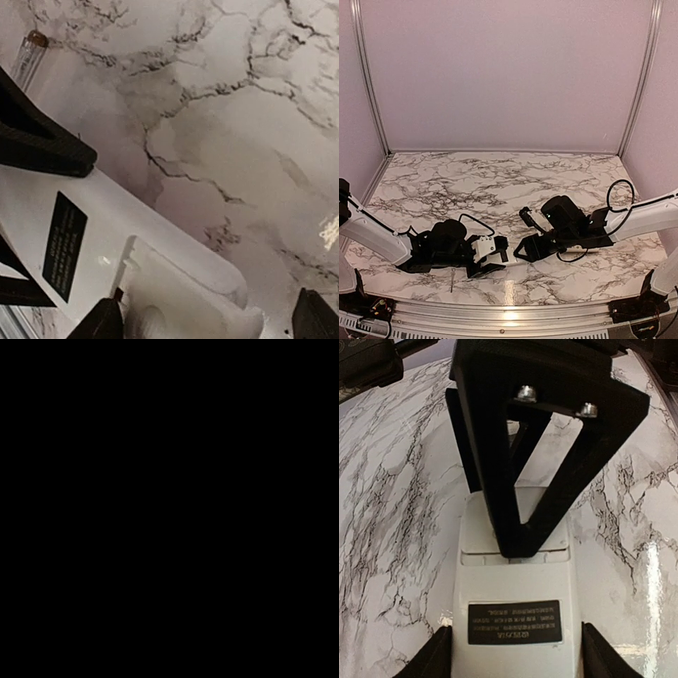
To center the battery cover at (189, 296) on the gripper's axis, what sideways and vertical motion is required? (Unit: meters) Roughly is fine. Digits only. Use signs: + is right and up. (+0.00, +0.02)
